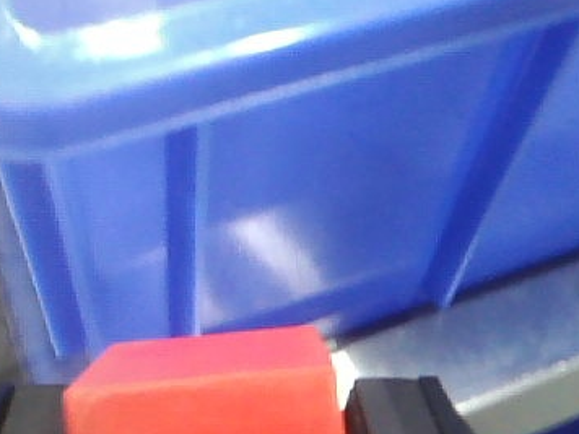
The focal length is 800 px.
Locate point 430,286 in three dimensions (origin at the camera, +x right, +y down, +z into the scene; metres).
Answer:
(0.050, 0.025, 0.292)

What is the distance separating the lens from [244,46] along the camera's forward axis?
0.513ft

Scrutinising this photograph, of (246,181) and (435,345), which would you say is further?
(435,345)

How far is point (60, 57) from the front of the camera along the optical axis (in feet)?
0.497

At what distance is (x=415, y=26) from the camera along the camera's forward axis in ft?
0.551

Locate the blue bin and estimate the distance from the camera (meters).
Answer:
(252, 18), 0.160 meters

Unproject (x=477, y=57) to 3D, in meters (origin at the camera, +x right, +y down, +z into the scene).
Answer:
(0.046, -0.039, 0.205)

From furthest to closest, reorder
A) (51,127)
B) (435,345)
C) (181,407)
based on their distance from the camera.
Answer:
(435,345) > (51,127) > (181,407)

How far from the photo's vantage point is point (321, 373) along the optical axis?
3.90 inches

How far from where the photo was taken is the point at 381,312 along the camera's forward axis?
0.296 m

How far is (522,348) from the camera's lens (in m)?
0.299

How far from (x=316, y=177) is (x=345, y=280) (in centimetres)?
6.0

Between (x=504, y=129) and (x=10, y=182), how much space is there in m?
0.136

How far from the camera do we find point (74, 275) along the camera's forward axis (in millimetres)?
208

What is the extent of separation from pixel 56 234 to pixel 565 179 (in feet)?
0.561

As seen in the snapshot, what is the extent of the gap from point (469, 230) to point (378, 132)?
0.067 meters

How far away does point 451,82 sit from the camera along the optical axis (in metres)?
0.209

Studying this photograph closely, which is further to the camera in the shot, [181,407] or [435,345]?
[435,345]
